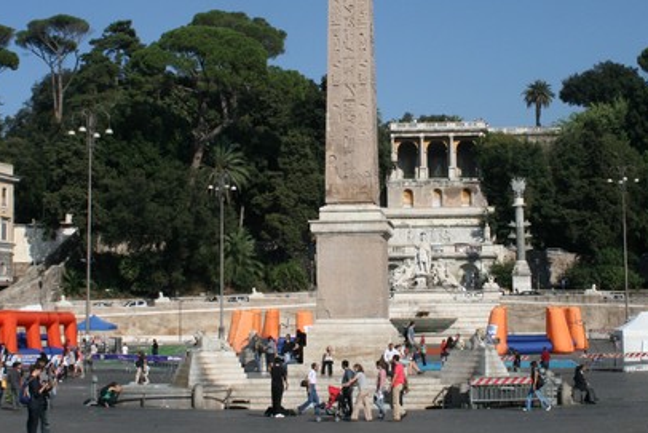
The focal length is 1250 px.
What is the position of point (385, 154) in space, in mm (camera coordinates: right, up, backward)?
(3827, 3876, -78019)

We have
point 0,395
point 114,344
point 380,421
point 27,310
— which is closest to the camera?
point 380,421

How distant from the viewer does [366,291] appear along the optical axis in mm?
23545

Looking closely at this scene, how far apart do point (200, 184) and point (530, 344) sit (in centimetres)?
2467

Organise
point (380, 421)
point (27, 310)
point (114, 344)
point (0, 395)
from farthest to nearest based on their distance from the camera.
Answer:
point (114, 344)
point (27, 310)
point (0, 395)
point (380, 421)

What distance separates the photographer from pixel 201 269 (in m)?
60.4

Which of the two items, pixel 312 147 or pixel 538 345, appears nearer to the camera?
pixel 538 345

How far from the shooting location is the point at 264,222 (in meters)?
66.6

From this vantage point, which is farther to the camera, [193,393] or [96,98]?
[96,98]

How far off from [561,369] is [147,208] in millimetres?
29312

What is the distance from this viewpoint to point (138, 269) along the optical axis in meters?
60.1

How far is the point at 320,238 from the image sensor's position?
23579mm

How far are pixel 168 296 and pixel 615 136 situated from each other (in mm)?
31250

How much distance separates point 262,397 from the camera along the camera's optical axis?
2302 cm

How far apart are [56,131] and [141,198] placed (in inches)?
696

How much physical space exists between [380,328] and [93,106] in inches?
1832

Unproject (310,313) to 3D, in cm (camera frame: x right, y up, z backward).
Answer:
(-51, -365, -4713)

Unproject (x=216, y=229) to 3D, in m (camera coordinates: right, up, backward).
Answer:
(-5.15, -0.61, -60.18)

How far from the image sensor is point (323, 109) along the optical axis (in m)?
65.1

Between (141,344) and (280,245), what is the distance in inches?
606

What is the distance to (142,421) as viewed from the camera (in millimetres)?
19411

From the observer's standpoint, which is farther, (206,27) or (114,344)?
(206,27)

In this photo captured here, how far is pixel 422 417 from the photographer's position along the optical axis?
2022 cm
